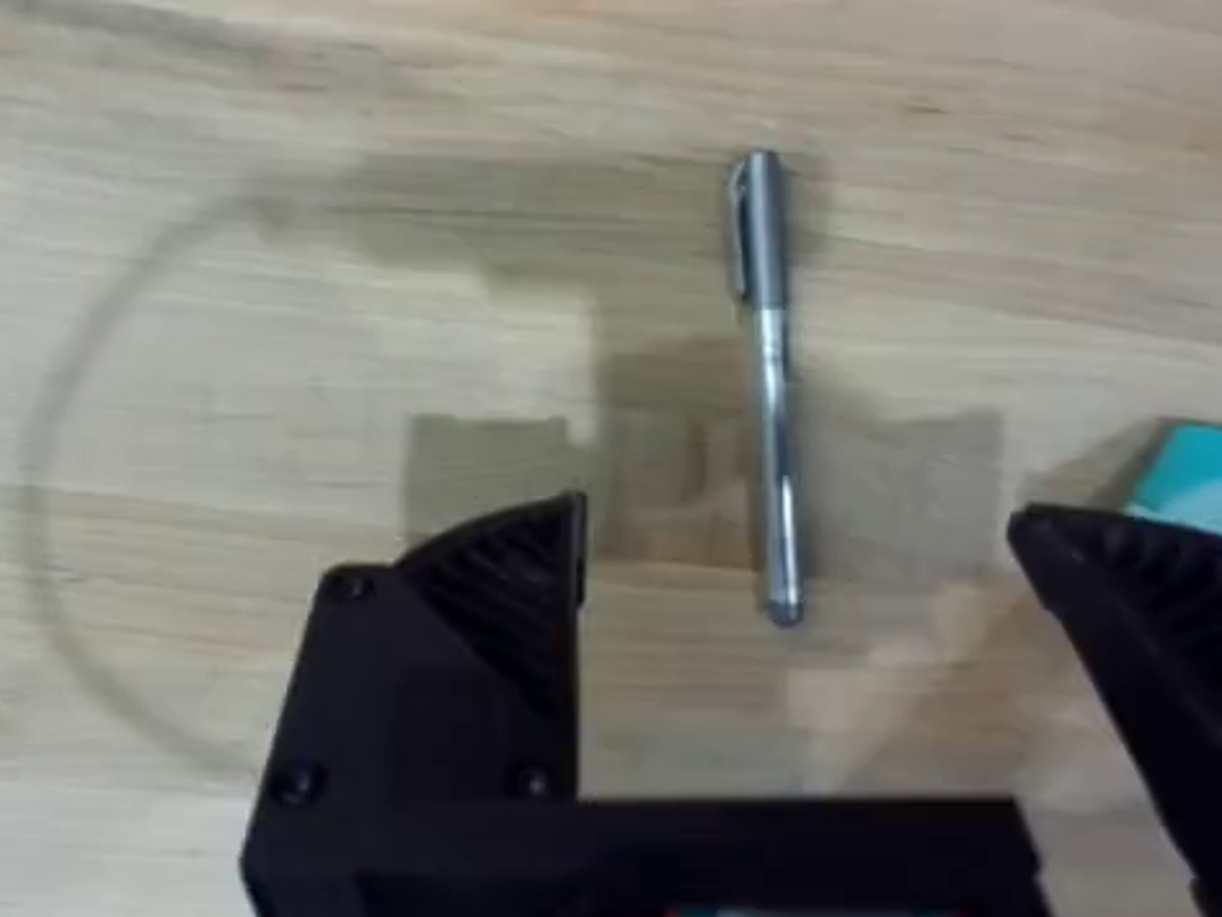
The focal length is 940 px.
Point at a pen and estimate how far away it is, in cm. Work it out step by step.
Position in the image: (766, 388)
Edges: (756, 150), (778, 623)
Span in the image = sqrt((778 - 756)**2 + (623 - 150)**2) = 474 px
Physical span ~ 14.4 cm
Depth = focal length * physical span / span in the image = 940 * 14.4 / 474 = 28.6 cm
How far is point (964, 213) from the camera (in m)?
0.295
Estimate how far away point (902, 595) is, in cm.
30.5
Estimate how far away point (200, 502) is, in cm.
28.3
